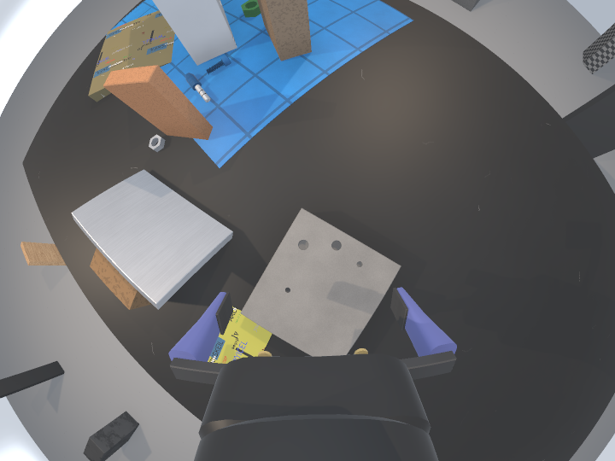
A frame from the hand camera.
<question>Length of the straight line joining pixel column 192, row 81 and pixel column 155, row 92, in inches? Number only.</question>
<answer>4.4</answer>
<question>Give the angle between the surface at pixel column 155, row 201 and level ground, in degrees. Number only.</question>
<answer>46</answer>
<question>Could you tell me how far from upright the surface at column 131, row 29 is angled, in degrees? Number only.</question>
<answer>82</answer>
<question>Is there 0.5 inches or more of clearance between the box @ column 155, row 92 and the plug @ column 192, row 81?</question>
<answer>Yes</answer>
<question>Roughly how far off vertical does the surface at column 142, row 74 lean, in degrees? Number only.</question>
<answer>90</answer>
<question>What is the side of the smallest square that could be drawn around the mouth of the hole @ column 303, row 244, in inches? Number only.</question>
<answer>0.3</answer>
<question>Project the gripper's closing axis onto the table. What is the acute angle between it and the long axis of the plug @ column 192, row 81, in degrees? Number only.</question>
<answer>53</answer>
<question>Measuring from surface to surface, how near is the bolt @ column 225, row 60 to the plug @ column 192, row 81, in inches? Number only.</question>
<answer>0.5</answer>
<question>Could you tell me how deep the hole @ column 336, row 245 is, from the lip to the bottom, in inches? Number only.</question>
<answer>0.3</answer>
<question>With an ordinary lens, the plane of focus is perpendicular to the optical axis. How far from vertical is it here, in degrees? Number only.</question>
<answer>84</answer>
